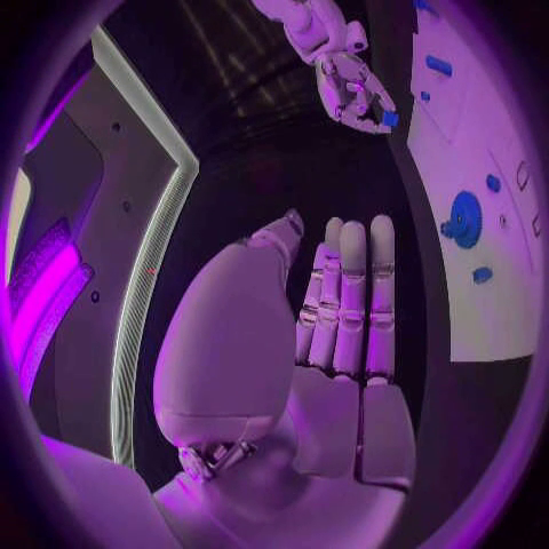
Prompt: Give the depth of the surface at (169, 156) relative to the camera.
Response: 116 centimeters

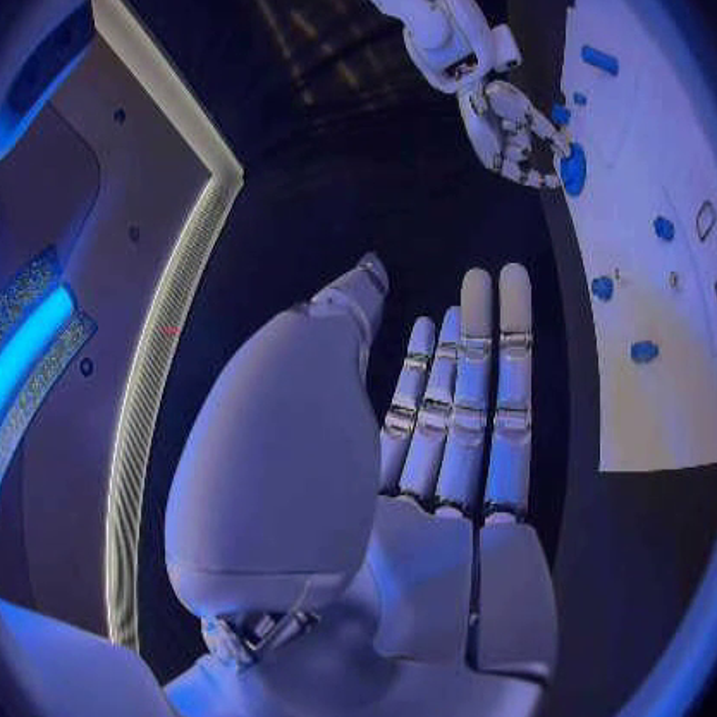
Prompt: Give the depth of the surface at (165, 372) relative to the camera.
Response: 98 centimeters

